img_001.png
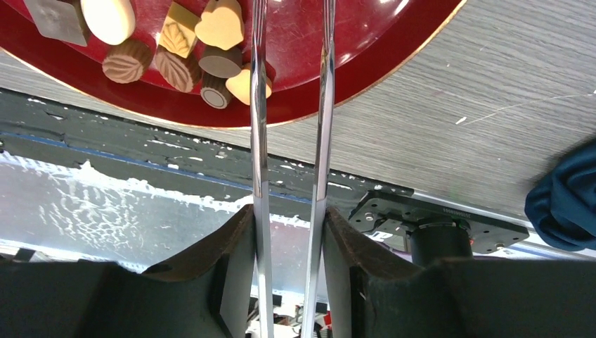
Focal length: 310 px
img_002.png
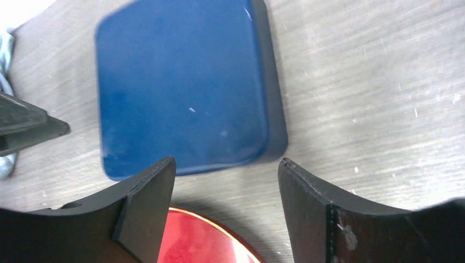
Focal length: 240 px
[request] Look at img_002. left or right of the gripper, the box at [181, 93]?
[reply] left
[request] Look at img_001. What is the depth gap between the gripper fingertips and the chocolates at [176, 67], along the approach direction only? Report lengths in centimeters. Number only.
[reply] 9.5
